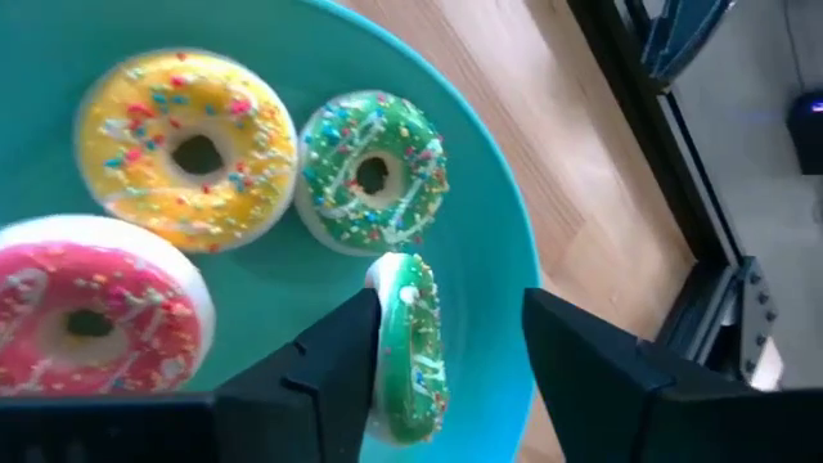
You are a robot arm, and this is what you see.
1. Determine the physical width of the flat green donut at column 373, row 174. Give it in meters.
My estimate is 0.043 m.
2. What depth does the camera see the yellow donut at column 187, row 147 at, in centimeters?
About 10.1 cm.
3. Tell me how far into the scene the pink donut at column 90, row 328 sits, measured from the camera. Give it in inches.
The pink donut at column 90, row 328 sits about 3.3 in away.
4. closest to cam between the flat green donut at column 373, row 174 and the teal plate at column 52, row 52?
That's the teal plate.
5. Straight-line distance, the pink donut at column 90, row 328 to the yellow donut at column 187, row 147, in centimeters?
About 4.5 cm.
